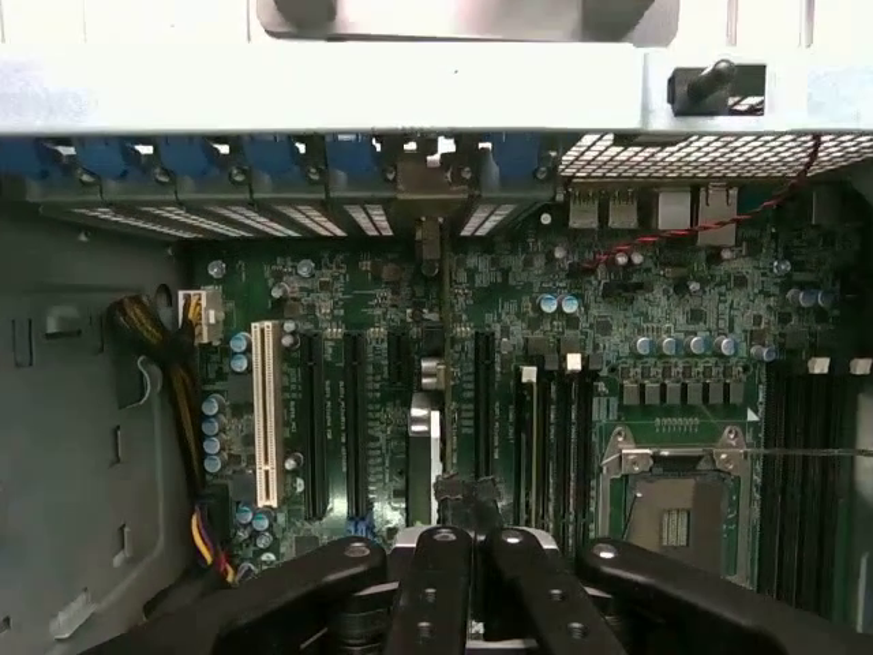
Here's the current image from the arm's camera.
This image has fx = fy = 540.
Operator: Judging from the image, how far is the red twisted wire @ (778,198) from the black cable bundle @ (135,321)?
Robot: 279 mm
